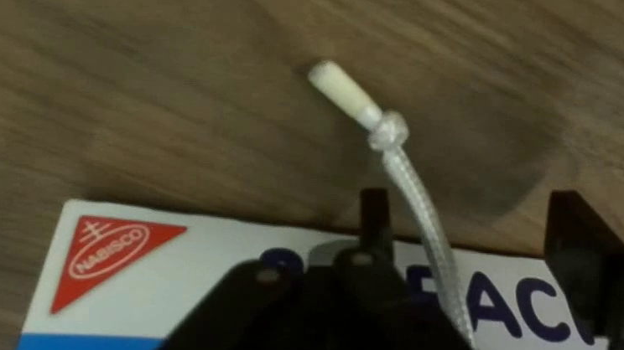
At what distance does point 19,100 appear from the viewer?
15.9 centimetres

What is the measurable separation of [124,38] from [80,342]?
7.2 centimetres

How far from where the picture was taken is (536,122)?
0.507ft

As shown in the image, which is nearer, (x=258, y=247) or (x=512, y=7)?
(x=512, y=7)

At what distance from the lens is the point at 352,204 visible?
186 millimetres

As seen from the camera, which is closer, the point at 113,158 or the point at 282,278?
the point at 282,278

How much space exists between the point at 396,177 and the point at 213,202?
0.058 m

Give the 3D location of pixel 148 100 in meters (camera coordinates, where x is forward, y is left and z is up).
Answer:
(0.157, 0.041, 0.019)

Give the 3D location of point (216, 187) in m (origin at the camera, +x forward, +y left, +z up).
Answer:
(0.184, 0.028, -0.004)

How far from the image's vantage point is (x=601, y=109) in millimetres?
149

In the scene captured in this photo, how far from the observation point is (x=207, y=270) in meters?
0.174

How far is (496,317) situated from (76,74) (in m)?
0.131

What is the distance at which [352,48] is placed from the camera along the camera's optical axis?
0.458ft

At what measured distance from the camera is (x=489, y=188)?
0.177 m

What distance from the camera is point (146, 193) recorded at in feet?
0.613

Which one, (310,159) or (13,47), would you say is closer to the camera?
(13,47)

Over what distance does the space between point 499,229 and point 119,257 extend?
0.370ft

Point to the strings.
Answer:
[427,206]
